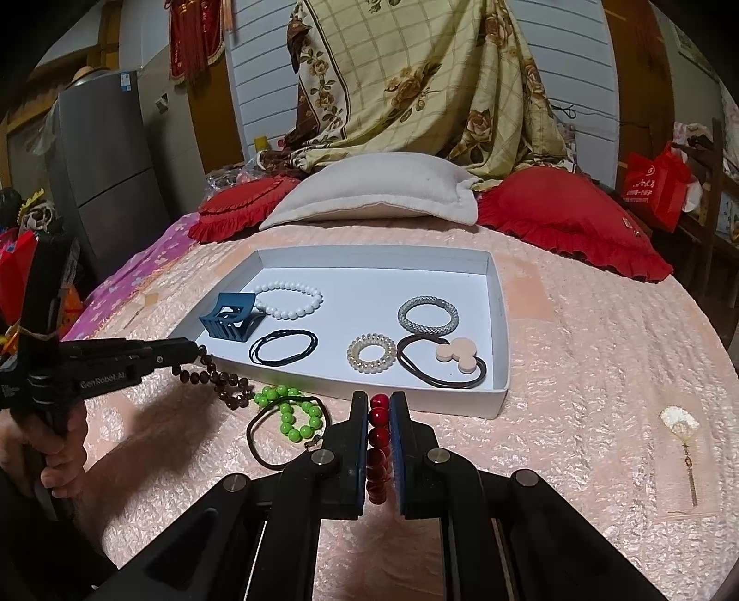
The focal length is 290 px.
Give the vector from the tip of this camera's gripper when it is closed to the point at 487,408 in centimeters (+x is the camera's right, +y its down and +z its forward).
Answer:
(8.0, 1.9, 5.3)

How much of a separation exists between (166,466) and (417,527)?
20.6 centimetres

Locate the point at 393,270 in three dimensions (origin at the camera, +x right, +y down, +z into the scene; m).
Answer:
(0.028, -0.075, 0.362)

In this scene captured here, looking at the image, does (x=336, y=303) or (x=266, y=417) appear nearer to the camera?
(x=266, y=417)

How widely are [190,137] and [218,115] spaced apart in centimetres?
30.1

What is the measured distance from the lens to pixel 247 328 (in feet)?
0.961

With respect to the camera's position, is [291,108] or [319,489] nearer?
[319,489]

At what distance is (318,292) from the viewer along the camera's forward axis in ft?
1.096

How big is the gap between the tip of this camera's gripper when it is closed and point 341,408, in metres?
0.093

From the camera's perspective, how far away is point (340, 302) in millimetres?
323

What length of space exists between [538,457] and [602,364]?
0.127 m

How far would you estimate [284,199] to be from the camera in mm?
538

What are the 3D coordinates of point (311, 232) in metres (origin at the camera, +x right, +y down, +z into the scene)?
(-0.114, -0.183, 0.511)

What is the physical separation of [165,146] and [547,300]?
2.148 meters

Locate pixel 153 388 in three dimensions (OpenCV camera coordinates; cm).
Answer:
(-24.8, 6.7, 24.9)

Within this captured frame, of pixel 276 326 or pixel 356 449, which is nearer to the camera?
pixel 356 449

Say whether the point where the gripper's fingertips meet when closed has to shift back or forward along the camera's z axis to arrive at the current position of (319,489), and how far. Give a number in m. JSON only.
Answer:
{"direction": "back", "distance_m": 0.064}

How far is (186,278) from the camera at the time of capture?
0.461m

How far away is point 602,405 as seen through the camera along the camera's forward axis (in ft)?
0.569

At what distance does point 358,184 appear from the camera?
1.527 feet

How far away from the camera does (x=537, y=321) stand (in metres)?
0.259

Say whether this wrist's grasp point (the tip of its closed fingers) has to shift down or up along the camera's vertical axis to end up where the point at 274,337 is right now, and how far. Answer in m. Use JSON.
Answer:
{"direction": "up", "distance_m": 0.028}

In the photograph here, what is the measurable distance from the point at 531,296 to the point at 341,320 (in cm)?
21.8

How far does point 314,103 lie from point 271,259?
896 millimetres

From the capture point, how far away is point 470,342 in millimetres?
240

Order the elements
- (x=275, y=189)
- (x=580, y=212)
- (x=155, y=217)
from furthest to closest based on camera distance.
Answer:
(x=155, y=217), (x=275, y=189), (x=580, y=212)

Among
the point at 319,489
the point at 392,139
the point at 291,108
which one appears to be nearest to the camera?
the point at 319,489
